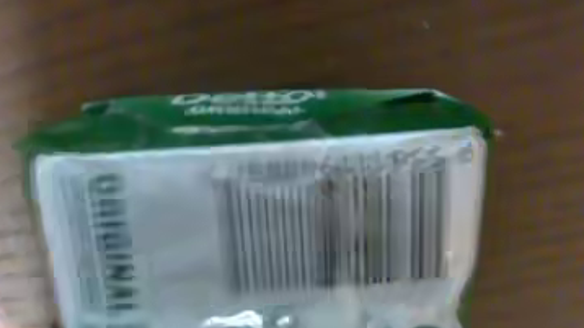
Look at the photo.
1. Distance of the green-and-white packet located at (263, 261) from the lens?
About 2.4 in
2. Any idea how far pixel (429, 87) is from the green-and-white packet located at (263, 261)?
About 1.6 in
3. what depth is pixel (101, 31) at
About 3.1 in
4. what is distance of pixel (470, 237) to the camera
About 2.5 in
